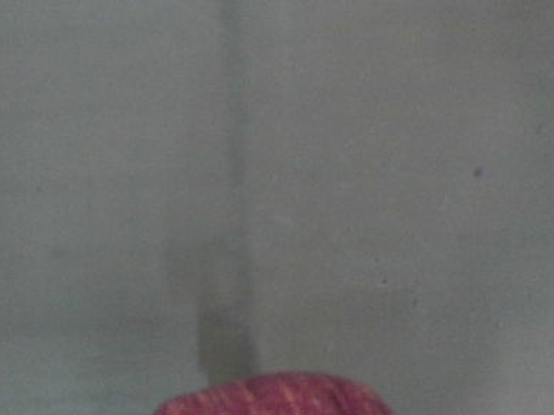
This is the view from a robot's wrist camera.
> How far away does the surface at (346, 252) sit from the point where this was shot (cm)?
It's roughly 17.3 centimetres from the lens.
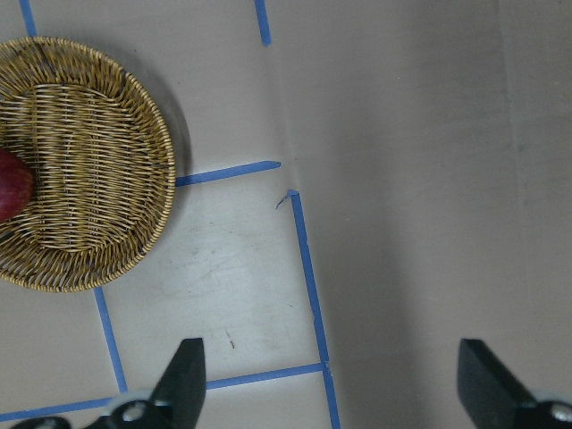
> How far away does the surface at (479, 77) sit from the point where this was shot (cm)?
It's roughly 43.0 centimetres from the lens.
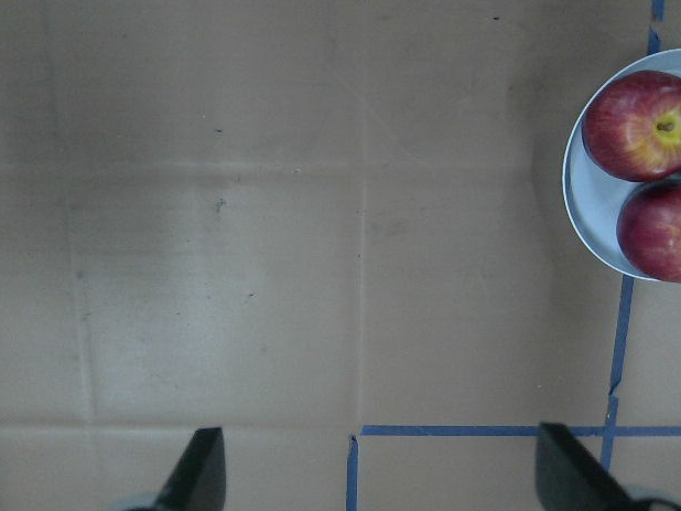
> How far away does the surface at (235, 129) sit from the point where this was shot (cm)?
It's roughly 41.7 centimetres from the lens.
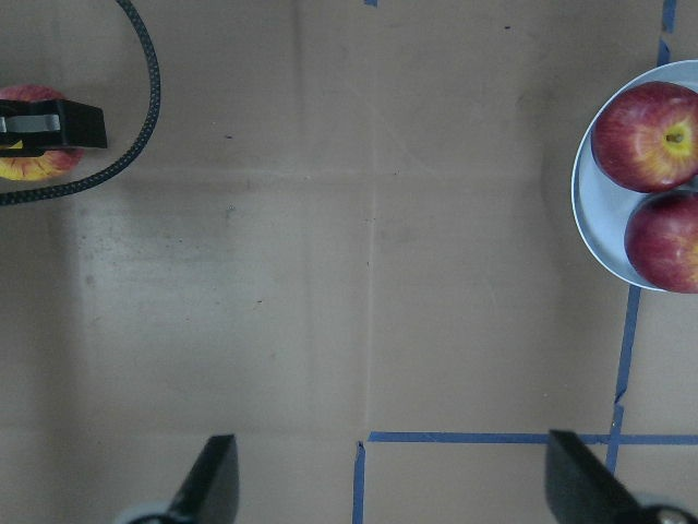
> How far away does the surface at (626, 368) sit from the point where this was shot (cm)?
It's roughly 45.6 centimetres from the lens.
